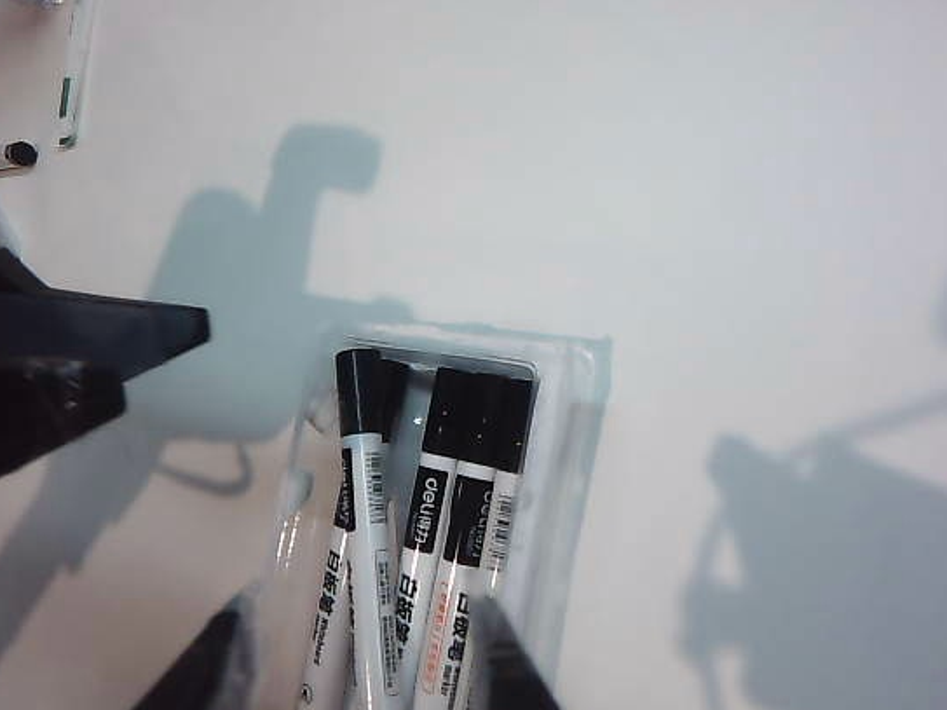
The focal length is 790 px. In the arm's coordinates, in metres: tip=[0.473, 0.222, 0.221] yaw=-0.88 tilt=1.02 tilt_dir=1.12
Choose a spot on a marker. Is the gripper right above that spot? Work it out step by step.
Marker: pixel (354, 365)
Spot straight below the gripper: (740, 605)
Gap right in the image ≈ -0.116 m
Gap up in the image ≈ 0.076 m
Image right, in the arm's axes = (cos(yaw), sin(yaw)) = (cos(-0.88), sin(-0.88)) = (0.637, -0.771)
Image up, in the arm's axes = (-sin(yaw), cos(yaw)) = (0.771, 0.637)
Move = gap right × image right + gap up × image up = -0.116 × (0.637, -0.771) + 0.076 × (0.771, 0.637) = (-0.015, 0.138) m
Goal = tip + move = (0.473, 0.222) + (-0.015, 0.138) = (0.458, 0.360) m
Length of the move = √((-0.015)² + 0.138²) = 0.139 m
Lined up (within 0.02 m)? 0.139 ≥ 0.02, so no
